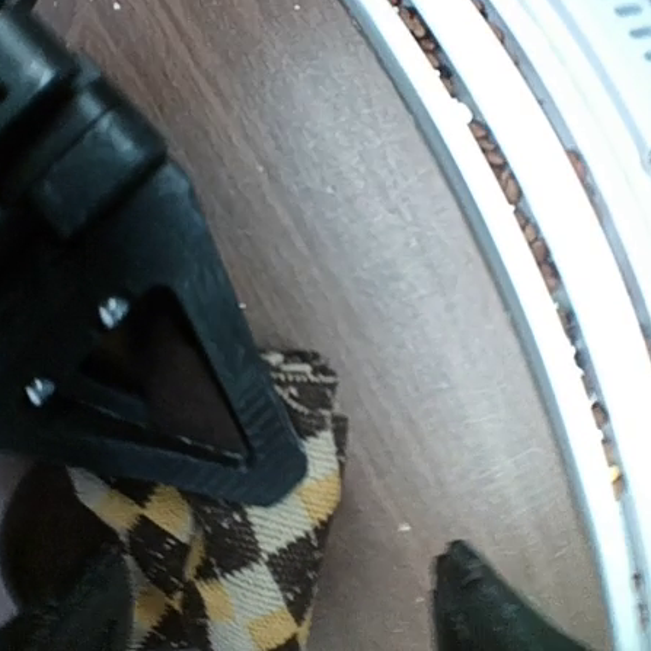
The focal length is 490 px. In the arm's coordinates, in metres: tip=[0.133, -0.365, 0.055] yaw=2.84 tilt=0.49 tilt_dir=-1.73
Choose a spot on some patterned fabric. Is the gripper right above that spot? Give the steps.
Patterned fabric: at (235, 564)
Spot straight below the gripper: (286, 542)
Gap right in the picture ≈ -0.012 m
Gap up in the picture ≈ -0.006 m
Picture right, in the arm's axes = (cos(yaw), sin(yaw)) = (cos(2.84), sin(2.84)) = (-0.955, 0.297)
Picture up, in the arm's axes = (-sin(yaw), cos(yaw)) = (-0.297, -0.955)
Move = gap right · picture right + gap up · picture up = -0.012 · (-0.955, 0.297) + (-0.006) · (-0.297, -0.955) = (0.013, 0.002) m
New position = tip + move = (0.133, -0.365) + (0.013, 0.002) = (0.146, -0.363) m
Length of the move = √(0.013² + 0.002²) = 0.013 m
Lined up (within 0.02 m)? 0.013 < 0.02, so yes
